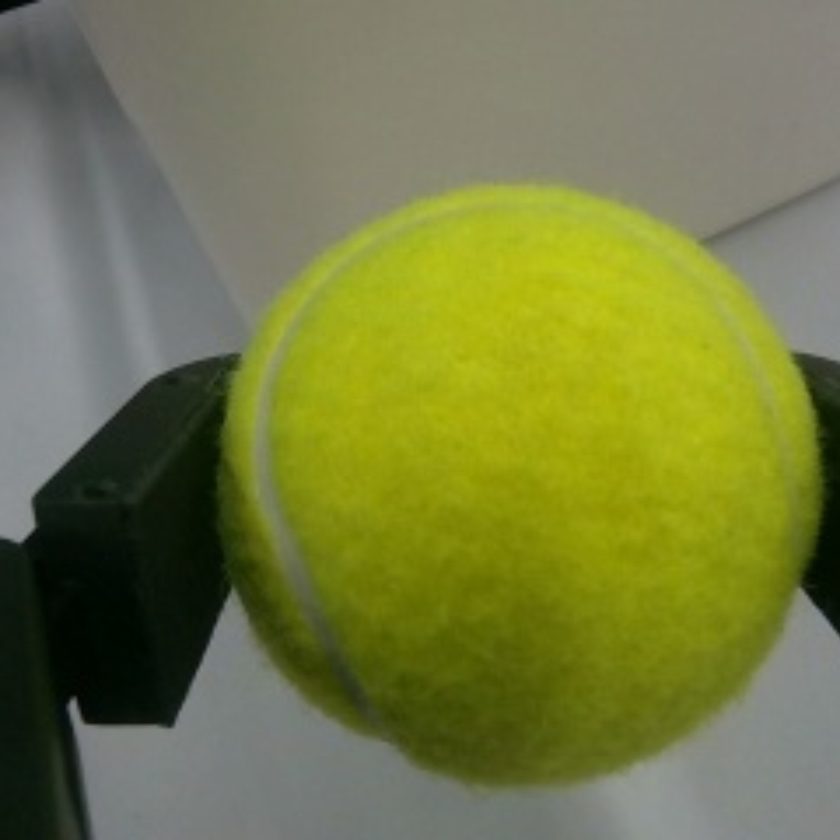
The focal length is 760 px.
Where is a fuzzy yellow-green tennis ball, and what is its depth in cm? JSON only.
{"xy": [519, 481], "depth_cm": 7.2}
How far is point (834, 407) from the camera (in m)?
0.088
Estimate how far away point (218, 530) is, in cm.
8.7
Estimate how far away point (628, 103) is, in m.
0.174
